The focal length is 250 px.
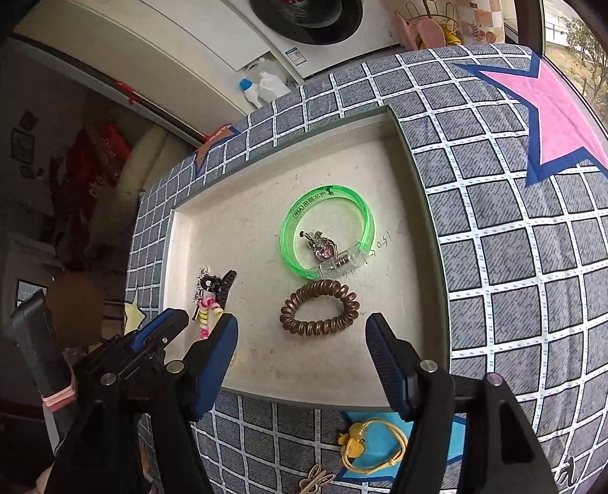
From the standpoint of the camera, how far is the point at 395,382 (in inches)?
2.84

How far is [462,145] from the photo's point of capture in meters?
0.156

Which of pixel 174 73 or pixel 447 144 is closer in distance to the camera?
pixel 447 144

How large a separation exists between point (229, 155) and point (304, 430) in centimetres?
32.9

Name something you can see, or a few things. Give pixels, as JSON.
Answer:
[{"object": "tray", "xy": [412, 176]}]

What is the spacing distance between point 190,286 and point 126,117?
1391 millimetres

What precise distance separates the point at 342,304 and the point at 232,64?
138.9 cm

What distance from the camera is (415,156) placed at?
0.577 ft

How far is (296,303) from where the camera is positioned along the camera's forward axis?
183 millimetres

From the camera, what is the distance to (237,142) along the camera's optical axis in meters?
0.304

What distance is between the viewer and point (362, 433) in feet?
0.434

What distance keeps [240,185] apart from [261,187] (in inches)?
0.98

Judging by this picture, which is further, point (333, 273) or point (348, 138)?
point (348, 138)

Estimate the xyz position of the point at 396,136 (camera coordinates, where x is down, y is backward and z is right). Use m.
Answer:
(-0.094, -0.184, 0.078)

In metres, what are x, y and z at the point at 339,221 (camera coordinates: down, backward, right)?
(-0.020, -0.192, 0.028)

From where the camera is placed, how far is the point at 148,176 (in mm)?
966

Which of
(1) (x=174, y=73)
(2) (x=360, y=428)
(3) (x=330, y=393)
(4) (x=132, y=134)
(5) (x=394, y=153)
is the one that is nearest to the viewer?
(2) (x=360, y=428)

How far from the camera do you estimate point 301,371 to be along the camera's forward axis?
17.5 centimetres
